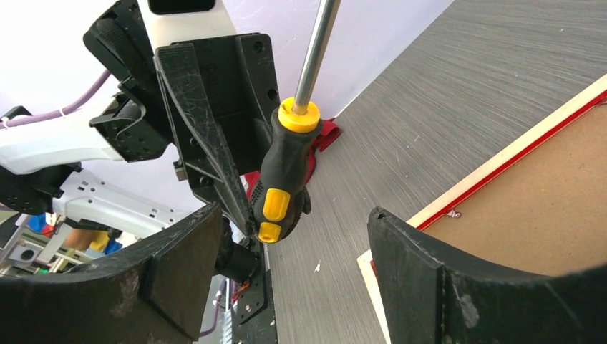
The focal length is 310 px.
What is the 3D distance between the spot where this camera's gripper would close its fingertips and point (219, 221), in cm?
3.6

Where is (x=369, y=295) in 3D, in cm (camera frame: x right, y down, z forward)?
(8.5, 14.5, 37.4)

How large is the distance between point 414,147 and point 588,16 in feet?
0.807

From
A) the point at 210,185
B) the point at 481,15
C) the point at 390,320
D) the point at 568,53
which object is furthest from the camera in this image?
the point at 481,15

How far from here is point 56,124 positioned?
34.0 cm

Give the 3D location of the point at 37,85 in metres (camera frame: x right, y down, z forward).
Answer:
(-0.541, -0.186, 0.631)

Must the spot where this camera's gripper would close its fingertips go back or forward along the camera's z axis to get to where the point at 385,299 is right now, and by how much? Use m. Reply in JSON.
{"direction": "back", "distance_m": 0.028}

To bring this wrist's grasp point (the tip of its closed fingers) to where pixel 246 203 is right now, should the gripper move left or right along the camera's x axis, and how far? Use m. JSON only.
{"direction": "left", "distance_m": 0.027}

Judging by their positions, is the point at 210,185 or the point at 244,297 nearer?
the point at 210,185

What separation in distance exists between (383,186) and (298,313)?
222 millimetres

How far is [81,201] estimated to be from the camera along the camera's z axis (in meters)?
0.444

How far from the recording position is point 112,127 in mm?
308

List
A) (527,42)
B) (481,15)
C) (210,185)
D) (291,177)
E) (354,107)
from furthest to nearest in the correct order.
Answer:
(354,107) → (481,15) → (527,42) → (210,185) → (291,177)

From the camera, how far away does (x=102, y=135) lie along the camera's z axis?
320mm

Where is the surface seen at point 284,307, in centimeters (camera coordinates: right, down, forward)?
(-2.3, 20.2, 47.4)

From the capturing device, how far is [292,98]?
0.128 metres

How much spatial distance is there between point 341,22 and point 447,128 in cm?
37.7

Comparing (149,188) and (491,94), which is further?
(149,188)

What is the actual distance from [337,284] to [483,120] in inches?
11.33

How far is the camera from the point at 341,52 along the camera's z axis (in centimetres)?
70.5

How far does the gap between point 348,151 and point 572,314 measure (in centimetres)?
54.6

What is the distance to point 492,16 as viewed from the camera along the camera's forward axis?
495mm

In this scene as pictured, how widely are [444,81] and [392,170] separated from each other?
0.172m

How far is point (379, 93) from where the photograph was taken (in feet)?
2.034

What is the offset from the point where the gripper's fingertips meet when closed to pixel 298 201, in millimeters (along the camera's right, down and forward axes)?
(2, -5, 14)

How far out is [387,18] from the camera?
0.678 meters

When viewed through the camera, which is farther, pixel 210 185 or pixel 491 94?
pixel 491 94
